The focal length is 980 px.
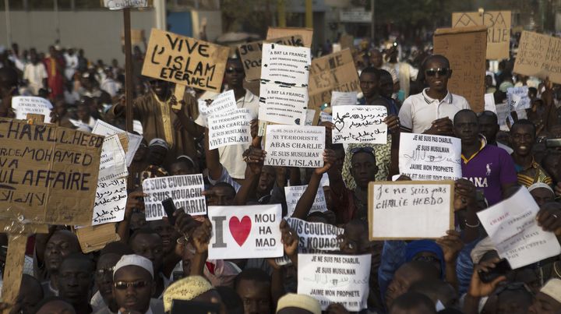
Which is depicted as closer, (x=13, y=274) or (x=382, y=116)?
(x=13, y=274)

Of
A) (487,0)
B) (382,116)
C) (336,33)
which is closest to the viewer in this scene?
(382,116)

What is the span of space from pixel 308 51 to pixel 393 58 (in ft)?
20.9

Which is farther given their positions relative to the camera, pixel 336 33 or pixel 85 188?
pixel 336 33

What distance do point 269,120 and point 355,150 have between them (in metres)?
0.73

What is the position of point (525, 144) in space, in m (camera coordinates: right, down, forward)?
(2.06, -0.10, 8.26)

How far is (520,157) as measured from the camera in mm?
8281

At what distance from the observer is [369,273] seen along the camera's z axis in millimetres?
5234

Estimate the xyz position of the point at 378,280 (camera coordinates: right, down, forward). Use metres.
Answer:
(0.57, 0.72, 5.71)

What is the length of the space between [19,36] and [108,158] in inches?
1216

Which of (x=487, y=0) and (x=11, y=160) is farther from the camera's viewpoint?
(x=487, y=0)

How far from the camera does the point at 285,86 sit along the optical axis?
7527mm

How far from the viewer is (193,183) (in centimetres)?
680

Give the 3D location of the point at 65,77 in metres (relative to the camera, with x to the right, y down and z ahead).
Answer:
(-5.12, -1.89, 23.31)

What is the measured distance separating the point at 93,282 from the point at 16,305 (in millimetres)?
891

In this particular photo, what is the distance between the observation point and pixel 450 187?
5.25 m

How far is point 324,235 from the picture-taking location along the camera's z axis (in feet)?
17.9

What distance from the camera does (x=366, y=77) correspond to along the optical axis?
8.79 meters

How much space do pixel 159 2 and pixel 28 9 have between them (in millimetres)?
11875

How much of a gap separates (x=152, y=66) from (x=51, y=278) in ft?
9.79

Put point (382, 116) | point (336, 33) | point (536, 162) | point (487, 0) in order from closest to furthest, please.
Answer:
point (382, 116) → point (536, 162) → point (336, 33) → point (487, 0)

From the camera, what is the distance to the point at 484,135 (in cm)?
757

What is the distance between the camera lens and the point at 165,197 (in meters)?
6.78
